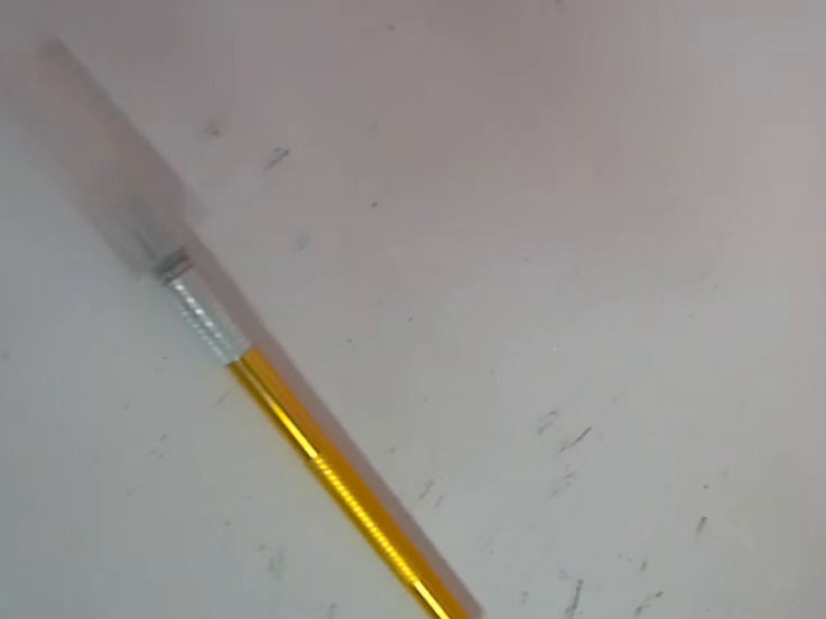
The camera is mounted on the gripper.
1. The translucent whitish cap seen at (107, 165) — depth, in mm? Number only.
148
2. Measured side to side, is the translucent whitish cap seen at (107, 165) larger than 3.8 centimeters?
no
